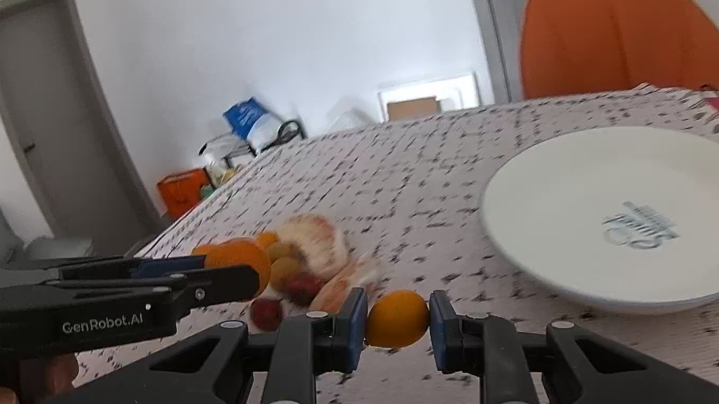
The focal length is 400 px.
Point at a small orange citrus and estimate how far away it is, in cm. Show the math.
Position in the image: (396, 318)
Edge pixels: (397, 290), (397, 349)
Span in the image = 349 - 290 = 59 px
Real span: about 1.9 cm
Depth = focal length * real span / span in the image = 400 * 1.9 / 59 = 12.9 cm
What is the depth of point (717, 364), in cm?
13.2
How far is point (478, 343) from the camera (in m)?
0.09
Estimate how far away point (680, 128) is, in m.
0.34
